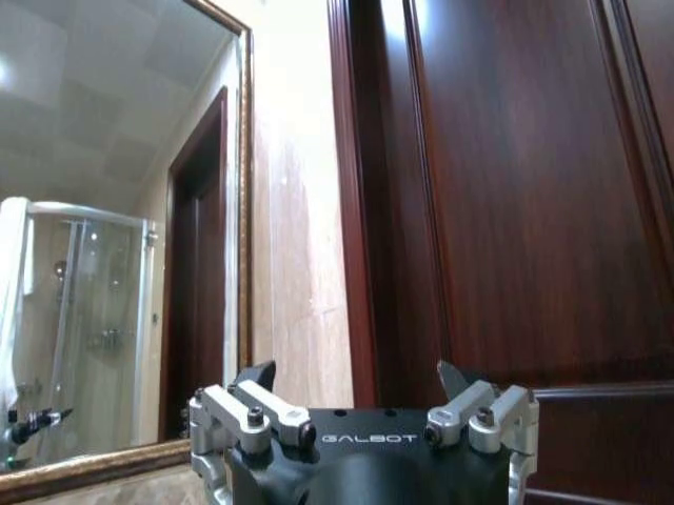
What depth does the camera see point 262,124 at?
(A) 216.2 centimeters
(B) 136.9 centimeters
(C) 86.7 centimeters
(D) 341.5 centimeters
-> B
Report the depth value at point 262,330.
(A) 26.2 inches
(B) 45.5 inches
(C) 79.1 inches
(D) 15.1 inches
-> B
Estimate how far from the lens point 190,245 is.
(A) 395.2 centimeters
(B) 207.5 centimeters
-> B
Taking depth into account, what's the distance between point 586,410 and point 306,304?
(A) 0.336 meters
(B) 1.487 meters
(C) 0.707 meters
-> C
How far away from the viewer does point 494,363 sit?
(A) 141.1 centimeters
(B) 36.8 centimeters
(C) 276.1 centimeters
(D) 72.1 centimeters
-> D
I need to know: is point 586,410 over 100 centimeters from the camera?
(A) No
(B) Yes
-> A
